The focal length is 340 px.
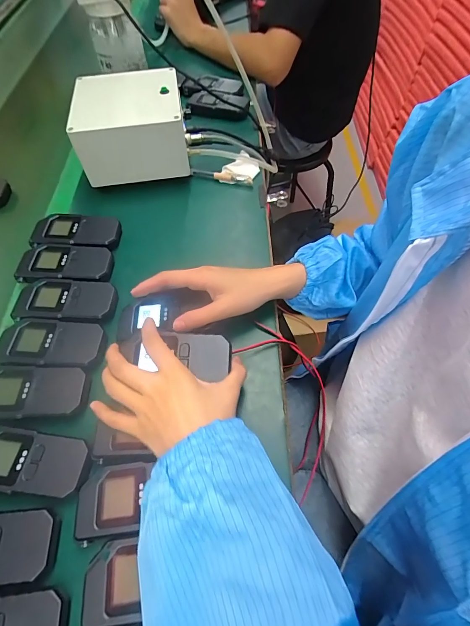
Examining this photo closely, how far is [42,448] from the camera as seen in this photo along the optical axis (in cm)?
32.7

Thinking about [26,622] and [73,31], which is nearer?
[26,622]

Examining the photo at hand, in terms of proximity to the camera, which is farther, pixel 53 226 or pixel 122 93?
pixel 122 93

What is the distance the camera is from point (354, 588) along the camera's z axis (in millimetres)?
363

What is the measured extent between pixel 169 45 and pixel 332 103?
1.458ft

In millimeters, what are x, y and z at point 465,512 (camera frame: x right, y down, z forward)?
(143, 124, 209)

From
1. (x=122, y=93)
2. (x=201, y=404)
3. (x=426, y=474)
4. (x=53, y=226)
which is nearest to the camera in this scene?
(x=426, y=474)

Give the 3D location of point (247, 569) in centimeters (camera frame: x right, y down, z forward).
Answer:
(0.8, 16.5, 21.6)

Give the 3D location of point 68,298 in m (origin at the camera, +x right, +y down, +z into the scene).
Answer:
(-0.207, -0.018, 0.417)

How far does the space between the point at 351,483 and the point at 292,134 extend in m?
0.931

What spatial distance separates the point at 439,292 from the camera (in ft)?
0.848

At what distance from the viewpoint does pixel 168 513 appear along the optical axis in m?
0.243

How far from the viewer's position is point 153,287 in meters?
0.382

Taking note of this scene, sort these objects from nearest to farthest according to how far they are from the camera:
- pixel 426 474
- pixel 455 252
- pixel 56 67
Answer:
pixel 455 252
pixel 426 474
pixel 56 67

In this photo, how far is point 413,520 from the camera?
261mm

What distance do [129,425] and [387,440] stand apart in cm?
24.1

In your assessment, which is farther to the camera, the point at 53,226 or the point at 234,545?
the point at 53,226

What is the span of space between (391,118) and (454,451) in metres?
1.645

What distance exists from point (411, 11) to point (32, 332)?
5.983 ft

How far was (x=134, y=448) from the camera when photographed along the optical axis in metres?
0.326

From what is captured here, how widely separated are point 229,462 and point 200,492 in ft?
0.097

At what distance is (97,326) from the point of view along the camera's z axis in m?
0.399

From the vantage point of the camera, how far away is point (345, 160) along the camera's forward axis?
3.688 ft
